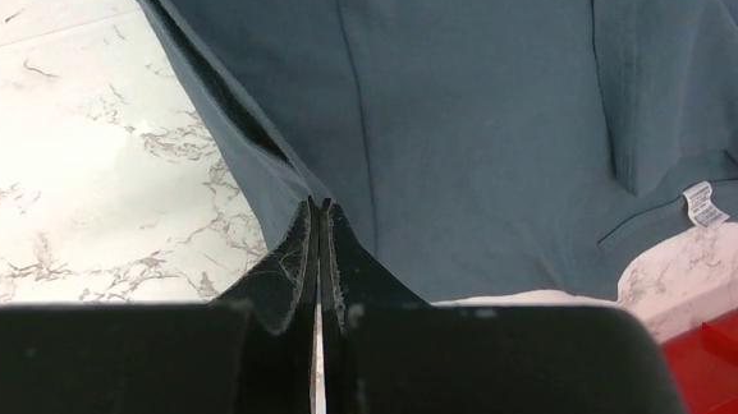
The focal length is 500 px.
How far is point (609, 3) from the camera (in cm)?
26.7
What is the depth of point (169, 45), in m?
0.219
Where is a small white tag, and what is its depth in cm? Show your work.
Position in the image: (702, 205)
Opposite edges: (691, 186), (713, 225)
Size in the image = √((713 − 691)² + (225 − 186)²) = 45 px
True size ≈ 3.0 cm
Depth = focal length × true size ÷ size in the image = 500 × 3.0 ÷ 45 = 33.3 cm
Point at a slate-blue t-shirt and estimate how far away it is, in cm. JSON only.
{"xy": [470, 58], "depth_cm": 25.8}
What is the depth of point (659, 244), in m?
0.339
